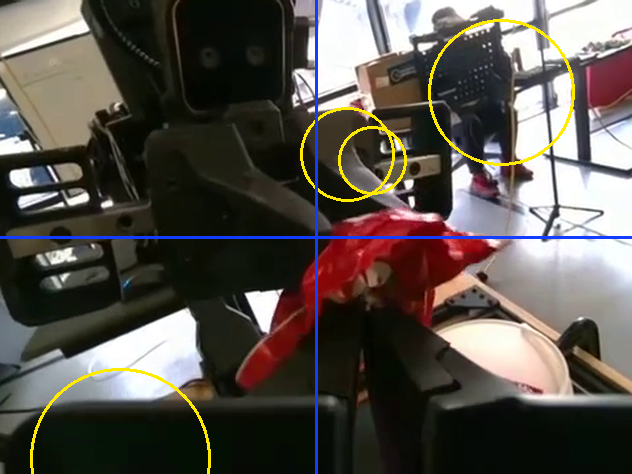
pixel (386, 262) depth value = 0.09 m.
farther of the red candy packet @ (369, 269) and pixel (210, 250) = Pixel (210, 250).
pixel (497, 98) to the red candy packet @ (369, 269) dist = 2.31 m.
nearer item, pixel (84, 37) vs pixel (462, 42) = Pixel (462, 42).
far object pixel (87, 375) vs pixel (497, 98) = Pixel (87, 375).
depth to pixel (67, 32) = 2.78 m.
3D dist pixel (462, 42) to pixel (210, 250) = 2.19 m.
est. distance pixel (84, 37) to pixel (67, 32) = 0.47 m.
